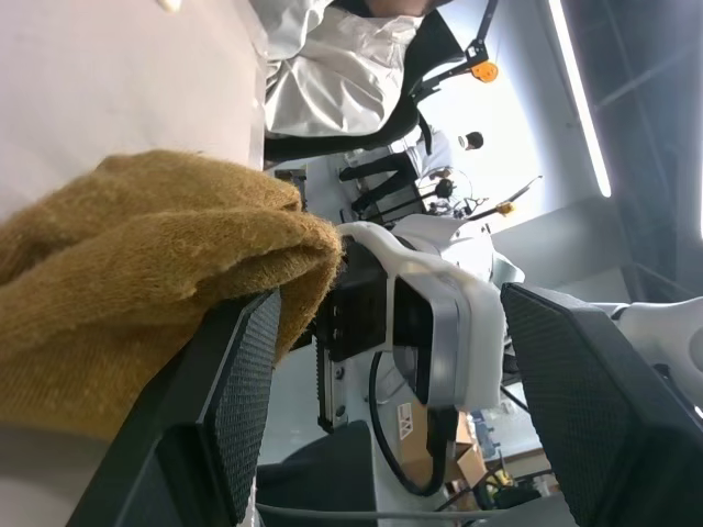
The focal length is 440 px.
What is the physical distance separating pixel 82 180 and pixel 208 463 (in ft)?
0.287

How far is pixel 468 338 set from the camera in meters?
0.133

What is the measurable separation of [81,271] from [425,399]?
0.327ft

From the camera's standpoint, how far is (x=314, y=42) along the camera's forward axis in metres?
0.842

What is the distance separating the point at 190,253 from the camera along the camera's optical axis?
0.077 metres

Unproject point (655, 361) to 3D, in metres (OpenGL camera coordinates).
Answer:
(0.189, -0.060, -0.265)

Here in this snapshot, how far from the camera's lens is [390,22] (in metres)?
0.857

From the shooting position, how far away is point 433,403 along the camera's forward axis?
133mm

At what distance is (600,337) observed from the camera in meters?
0.071

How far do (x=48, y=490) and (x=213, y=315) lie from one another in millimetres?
73

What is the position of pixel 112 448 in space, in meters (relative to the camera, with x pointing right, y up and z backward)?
(-0.032, -0.024, -0.057)

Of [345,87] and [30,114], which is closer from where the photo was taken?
[30,114]

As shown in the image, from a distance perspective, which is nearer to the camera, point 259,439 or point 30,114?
point 259,439

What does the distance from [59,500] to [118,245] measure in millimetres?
77

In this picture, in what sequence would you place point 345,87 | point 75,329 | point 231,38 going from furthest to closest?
point 345,87
point 231,38
point 75,329

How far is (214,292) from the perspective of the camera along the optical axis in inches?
3.24

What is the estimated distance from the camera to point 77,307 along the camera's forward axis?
0.078 metres

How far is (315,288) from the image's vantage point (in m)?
0.104

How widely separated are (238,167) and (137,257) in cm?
4.8

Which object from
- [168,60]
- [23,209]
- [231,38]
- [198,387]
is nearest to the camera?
[198,387]

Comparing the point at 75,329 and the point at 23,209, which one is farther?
the point at 23,209

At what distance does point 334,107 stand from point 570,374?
84.2 cm

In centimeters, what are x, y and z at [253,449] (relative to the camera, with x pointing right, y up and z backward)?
(-1.8, -3.4, -7.8)
